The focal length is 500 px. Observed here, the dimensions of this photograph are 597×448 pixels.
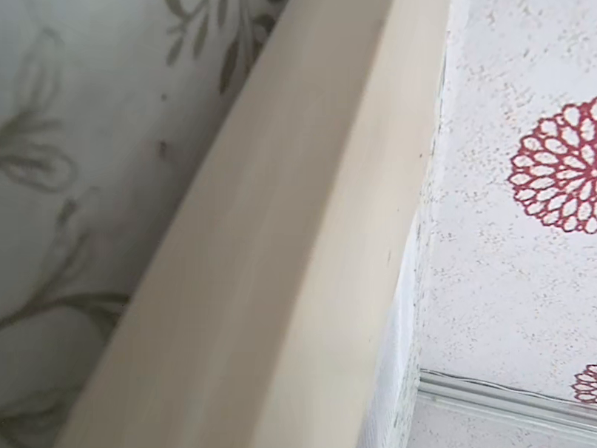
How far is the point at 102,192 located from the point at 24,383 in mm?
25

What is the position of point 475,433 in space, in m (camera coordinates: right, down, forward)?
(0.303, 0.340, 0.810)

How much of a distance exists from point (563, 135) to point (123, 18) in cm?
53.5

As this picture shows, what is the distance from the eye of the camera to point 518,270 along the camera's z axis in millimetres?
648

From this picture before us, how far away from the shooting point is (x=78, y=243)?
2.53 inches

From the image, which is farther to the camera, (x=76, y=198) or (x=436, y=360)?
(x=436, y=360)

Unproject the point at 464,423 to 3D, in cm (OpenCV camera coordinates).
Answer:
(28.9, 32.9, 82.5)

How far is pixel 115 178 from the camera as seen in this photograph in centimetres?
7.0

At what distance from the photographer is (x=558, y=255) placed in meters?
0.612

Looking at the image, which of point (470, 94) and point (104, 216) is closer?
point (104, 216)

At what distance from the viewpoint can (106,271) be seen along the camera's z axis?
2.74 inches

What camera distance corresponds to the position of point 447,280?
2.315 ft

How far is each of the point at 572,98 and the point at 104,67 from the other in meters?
0.518

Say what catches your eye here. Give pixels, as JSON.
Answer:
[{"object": "folder", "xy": [254, 330]}]

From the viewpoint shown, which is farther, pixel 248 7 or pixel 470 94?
pixel 470 94

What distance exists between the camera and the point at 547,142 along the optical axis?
52.5cm

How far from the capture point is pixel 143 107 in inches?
2.93

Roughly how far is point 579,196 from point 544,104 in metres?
0.116
